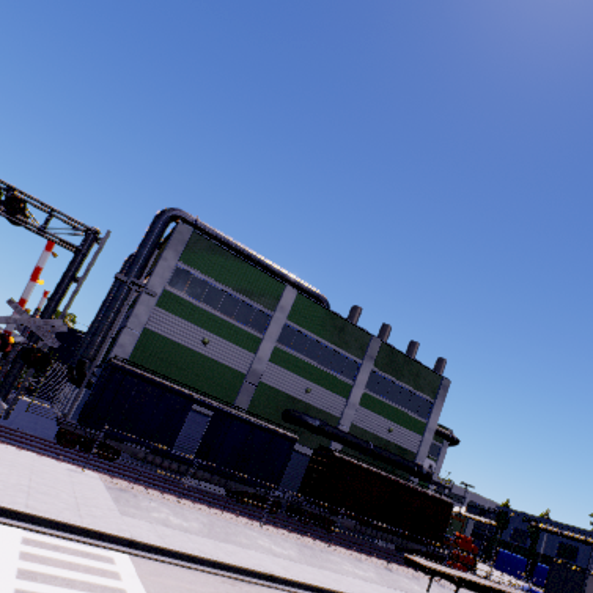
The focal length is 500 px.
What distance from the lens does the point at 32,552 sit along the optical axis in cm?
1013

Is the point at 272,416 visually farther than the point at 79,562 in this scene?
Yes

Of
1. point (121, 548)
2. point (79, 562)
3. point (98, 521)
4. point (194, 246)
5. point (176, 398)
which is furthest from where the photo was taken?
point (194, 246)

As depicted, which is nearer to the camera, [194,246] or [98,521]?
[98,521]

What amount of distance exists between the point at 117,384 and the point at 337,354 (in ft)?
54.3

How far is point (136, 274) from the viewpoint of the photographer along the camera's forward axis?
111ft

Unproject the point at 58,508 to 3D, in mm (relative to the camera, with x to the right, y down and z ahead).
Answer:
(-6017, 5559, 13406)

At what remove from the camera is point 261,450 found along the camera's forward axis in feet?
95.6

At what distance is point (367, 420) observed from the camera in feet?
125

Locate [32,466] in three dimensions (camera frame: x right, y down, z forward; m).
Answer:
(-9.08, 6.10, 18.58)

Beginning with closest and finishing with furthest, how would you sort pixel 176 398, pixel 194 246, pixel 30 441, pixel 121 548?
pixel 121 548
pixel 30 441
pixel 176 398
pixel 194 246

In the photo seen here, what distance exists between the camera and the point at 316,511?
30063 millimetres

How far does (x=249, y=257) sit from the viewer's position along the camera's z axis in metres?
37.1

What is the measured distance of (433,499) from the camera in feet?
110

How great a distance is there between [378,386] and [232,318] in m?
12.8

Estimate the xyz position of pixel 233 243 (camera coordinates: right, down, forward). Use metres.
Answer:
(-4.05, -3.36, 36.76)

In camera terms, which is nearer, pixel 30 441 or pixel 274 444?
pixel 30 441

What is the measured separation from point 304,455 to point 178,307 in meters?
13.5

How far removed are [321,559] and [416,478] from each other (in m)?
18.6

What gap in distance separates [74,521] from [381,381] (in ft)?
96.8

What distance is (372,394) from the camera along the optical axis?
3868 centimetres

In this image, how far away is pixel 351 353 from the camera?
126 feet

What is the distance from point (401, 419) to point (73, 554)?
31953 mm
